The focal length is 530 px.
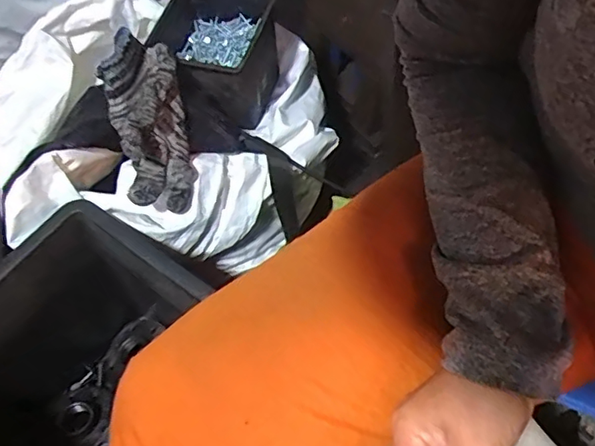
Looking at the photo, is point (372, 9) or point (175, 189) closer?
point (175, 189)

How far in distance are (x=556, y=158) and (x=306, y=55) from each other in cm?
46.9

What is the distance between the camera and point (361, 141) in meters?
0.901

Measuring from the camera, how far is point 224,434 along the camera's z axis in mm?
310

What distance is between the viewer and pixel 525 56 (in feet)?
1.086

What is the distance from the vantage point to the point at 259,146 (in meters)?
0.648

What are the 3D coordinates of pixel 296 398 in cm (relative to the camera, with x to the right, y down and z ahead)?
(0.0, 10.7, 32.3)

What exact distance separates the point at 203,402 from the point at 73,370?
448 mm

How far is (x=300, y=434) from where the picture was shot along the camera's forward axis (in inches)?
12.81

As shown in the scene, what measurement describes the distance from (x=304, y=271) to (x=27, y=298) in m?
0.373

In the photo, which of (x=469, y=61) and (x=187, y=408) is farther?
(x=469, y=61)

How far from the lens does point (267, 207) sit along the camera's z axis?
0.653 metres

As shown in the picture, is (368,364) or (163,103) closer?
(368,364)

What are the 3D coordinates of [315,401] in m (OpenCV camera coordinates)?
(0.011, 0.110, 0.327)

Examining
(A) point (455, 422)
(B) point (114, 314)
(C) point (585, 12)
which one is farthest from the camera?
(B) point (114, 314)

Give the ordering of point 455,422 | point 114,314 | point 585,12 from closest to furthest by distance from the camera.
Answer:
point 585,12 < point 455,422 < point 114,314

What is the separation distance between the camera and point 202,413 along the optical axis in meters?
0.308

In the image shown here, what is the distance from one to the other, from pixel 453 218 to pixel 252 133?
390 mm

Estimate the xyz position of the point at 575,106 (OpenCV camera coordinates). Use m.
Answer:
(0.123, -0.052, 0.235)

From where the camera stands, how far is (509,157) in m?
0.339

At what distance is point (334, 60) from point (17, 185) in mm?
553

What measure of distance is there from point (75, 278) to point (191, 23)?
357 millimetres

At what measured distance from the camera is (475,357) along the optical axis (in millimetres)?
302
